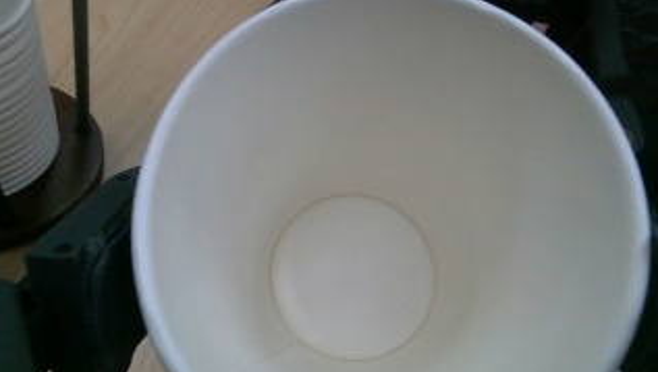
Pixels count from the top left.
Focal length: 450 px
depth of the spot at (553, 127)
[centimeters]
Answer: about 7.3 centimeters
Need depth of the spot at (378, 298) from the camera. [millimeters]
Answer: about 113 millimeters
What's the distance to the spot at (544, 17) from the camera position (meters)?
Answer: about 0.137 meters
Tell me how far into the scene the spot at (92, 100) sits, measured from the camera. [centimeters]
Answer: about 26.8 centimeters
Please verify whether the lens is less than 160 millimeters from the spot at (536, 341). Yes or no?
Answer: yes
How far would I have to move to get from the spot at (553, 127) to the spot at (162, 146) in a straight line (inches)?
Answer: about 2.4 inches
